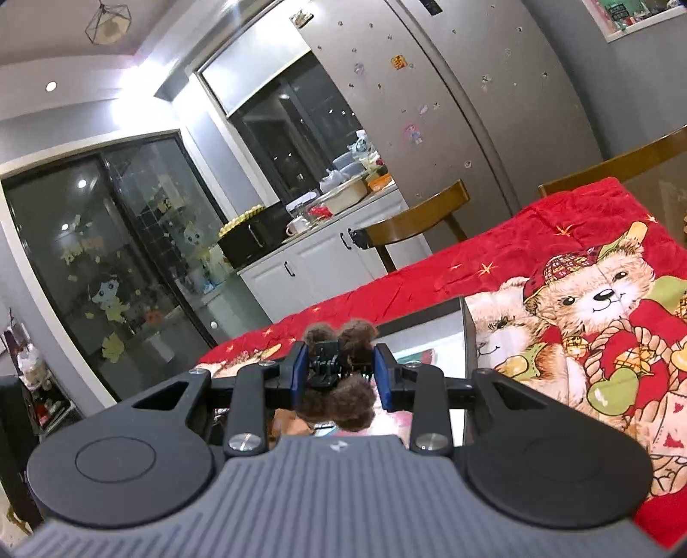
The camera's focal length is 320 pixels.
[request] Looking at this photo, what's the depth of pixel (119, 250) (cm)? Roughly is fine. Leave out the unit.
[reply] 166
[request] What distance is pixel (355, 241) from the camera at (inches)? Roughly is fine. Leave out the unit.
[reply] 47
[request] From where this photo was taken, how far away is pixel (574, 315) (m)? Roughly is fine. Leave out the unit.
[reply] 0.22
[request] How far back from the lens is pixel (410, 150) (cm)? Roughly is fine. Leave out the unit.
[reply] 124
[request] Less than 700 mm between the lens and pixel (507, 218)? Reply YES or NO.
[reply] NO
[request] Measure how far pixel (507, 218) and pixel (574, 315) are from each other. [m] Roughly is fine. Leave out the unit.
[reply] 1.15
